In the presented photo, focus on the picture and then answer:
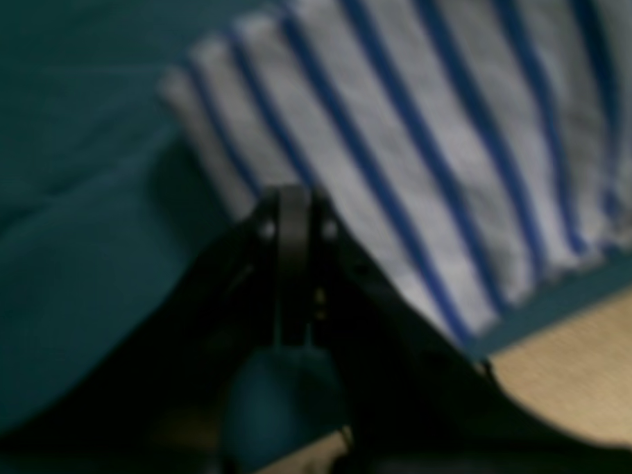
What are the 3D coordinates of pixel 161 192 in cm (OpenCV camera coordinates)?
(-6.9, -2.0, 16.6)

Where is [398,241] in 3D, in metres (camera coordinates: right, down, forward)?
(0.031, 0.002, 0.147)

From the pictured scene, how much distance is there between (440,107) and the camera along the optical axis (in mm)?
141

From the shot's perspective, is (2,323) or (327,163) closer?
(327,163)

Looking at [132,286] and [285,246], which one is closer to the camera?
[285,246]

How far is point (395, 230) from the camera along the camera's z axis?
14.7 centimetres

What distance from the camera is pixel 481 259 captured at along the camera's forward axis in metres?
0.152

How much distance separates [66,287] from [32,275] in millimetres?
19

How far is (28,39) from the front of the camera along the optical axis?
0.169 meters

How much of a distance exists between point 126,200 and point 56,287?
0.058 meters

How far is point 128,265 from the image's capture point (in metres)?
0.170

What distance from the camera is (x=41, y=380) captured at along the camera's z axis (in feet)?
0.593

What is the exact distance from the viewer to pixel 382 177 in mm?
144

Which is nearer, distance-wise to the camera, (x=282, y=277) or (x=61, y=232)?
(x=282, y=277)

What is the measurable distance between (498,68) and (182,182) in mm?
131

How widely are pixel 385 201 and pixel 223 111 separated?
0.224 ft

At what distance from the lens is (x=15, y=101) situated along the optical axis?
172 mm

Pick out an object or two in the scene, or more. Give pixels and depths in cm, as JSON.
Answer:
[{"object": "T-shirt", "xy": [467, 143], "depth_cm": 14.4}]
